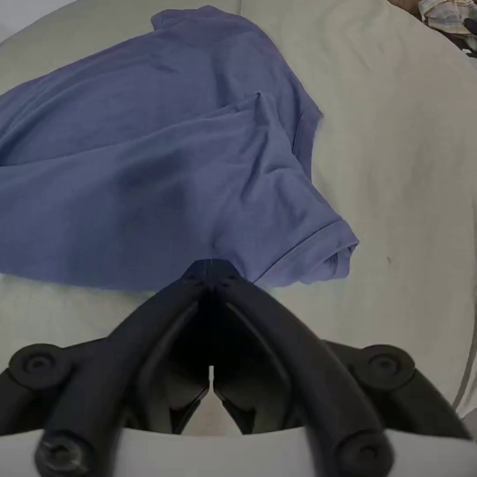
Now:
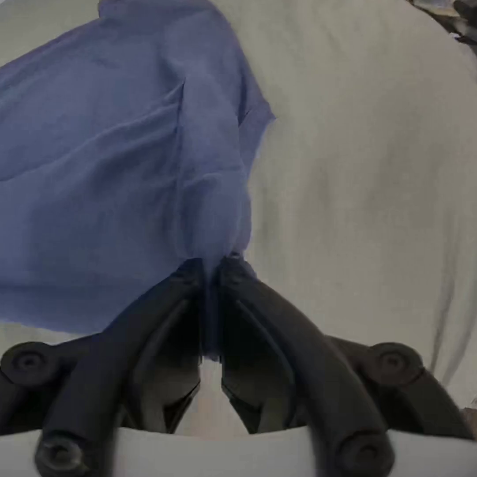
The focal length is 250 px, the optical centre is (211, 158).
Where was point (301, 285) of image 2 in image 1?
[356, 265]
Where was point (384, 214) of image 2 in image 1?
[419, 204]
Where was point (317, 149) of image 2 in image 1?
[358, 150]
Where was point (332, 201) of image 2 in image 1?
[375, 193]
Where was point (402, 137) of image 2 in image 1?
[427, 140]
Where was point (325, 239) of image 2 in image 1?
[373, 225]
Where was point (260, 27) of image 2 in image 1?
[298, 47]
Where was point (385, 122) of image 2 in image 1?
[412, 128]
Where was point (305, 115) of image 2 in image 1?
[345, 122]
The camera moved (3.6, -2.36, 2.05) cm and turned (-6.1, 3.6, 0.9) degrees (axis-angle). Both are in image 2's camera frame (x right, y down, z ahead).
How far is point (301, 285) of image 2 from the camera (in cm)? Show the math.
Same point in image 1: (356, 265)
Lens distortion: too large to triangulate
Depth by eye ≈ 14.1 cm
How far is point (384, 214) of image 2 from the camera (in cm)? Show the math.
Same point in image 1: (419, 204)
Lens distortion: too large to triangulate
Depth by eye ≈ 15.5 cm
